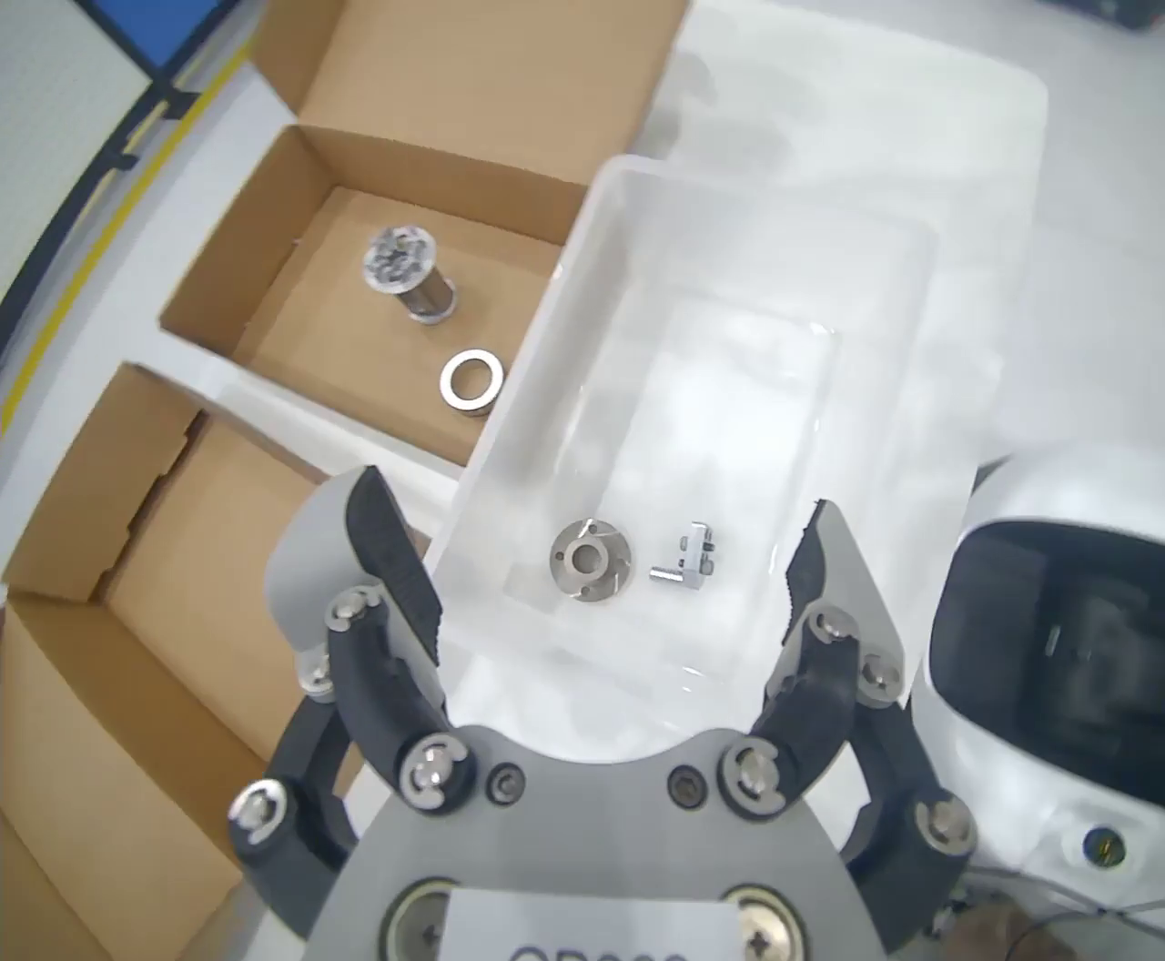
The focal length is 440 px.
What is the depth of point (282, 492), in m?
0.335
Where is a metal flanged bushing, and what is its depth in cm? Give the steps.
Pixel: (588, 555)
Edges: (580, 520), (600, 600)
Apparent size = √((600 − 580)² + (600 − 520)²) = 82 px
Physical size ≈ 5.5 cm
Depth = focal length × physical size ÷ apparent size = 440 × 5.5 ÷ 82 = 29.5 cm
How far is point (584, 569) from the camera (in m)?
0.294
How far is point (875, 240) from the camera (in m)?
0.228
